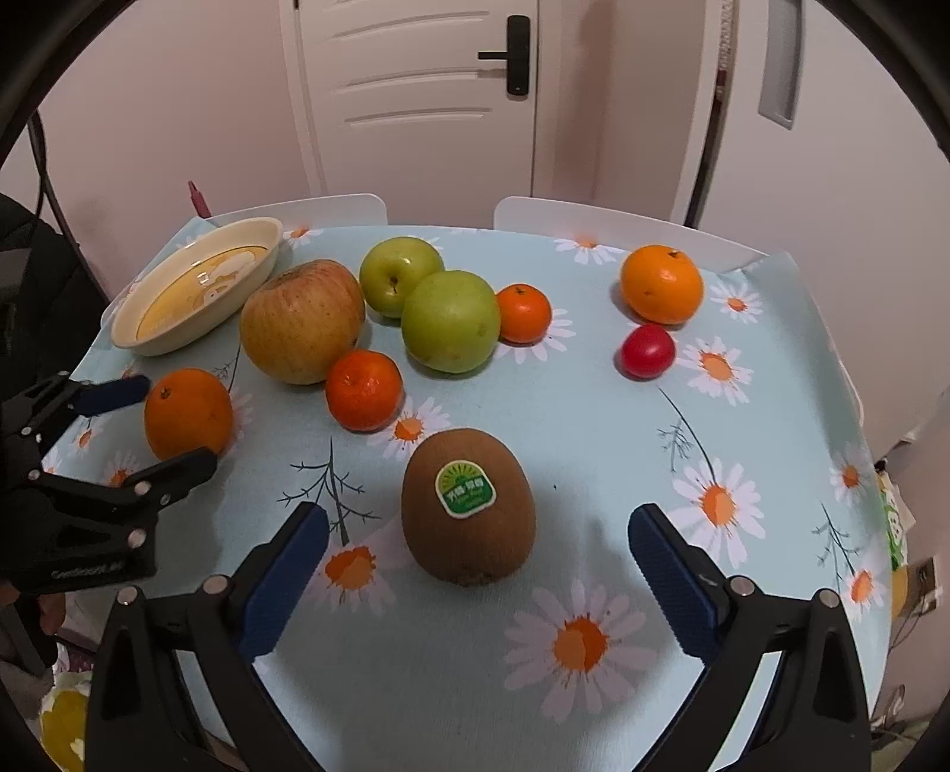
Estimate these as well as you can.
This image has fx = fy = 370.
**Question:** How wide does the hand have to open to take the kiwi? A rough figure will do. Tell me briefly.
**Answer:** 5 centimeters wide.

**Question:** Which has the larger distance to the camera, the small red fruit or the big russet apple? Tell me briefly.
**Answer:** The small red fruit is further.

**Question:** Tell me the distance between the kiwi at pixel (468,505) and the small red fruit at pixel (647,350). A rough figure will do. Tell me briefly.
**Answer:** Best guess: 13 centimeters.

